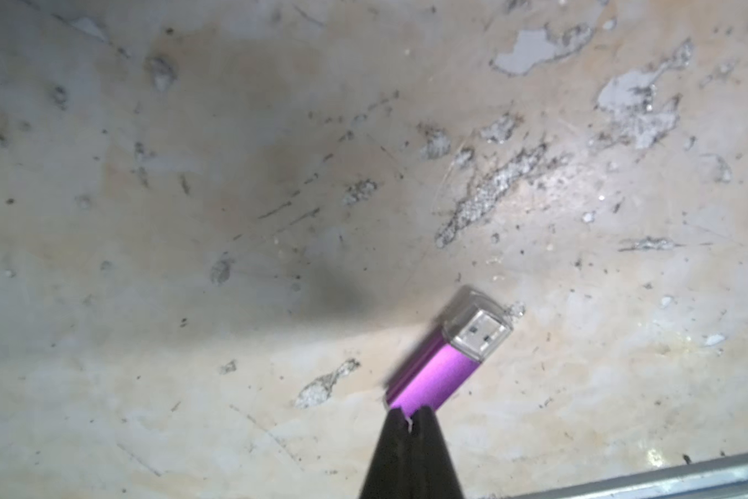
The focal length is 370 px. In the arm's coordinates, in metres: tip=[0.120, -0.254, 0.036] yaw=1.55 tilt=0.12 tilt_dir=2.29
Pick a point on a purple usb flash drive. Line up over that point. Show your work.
Purple usb flash drive: at (472, 330)
Going straight down, the gripper lands at: (416, 340)
Offset right in the image ≈ 0.017 m
Offset up in the image ≈ 0.005 m
Image right, in the arm's axes = (cos(yaw), sin(yaw)) = (cos(1.55), sin(1.55)) = (0.021, 1.000)
Image up, in the arm's axes = (-sin(yaw), cos(yaw)) = (-1.000, 0.021)
Move = offset right × image right + offset up × image up = 0.017 × (0.021, 1.000) + 0.005 × (-1.000, 0.021) = (-0.005, 0.017) m
Goal = tip + move = (0.120, -0.254) + (-0.005, 0.017) = (0.115, -0.237) m
Length of the move = √((-0.005)² + 0.017²) = 0.018 m
Already lined up (within 0.02 m)? 0.018 < 0.02, so yes
